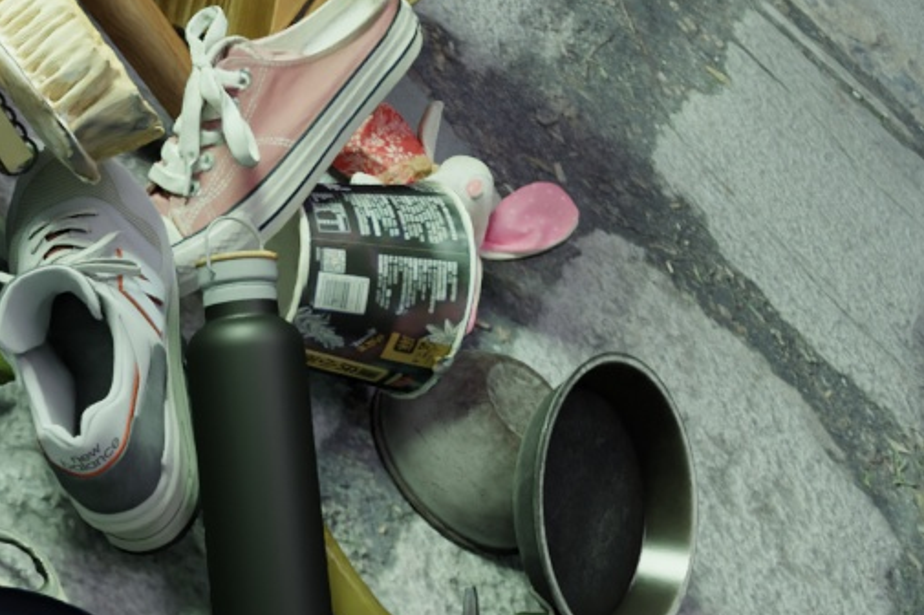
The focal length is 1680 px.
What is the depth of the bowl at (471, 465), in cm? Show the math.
Endpoints: (475, 350), (476, 553)
Actual size ≈ 13.0 cm
Size in pixels = √((476 − 475)² + (553 − 350)²) = 203 px
Depth = focal length × actual size ÷ size in pixels = 1680 × 13.0 ÷ 203 = 107.6 cm
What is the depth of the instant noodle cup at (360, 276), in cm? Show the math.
Endpoints: (278, 288), (479, 288)
Actual size ≈ 12.2 cm
Size in pixels = 479 − 278 = 201 px
Depth = focal length × actual size ÷ size in pixels = 1680 × 12.2 ÷ 201 = 102.0 cm
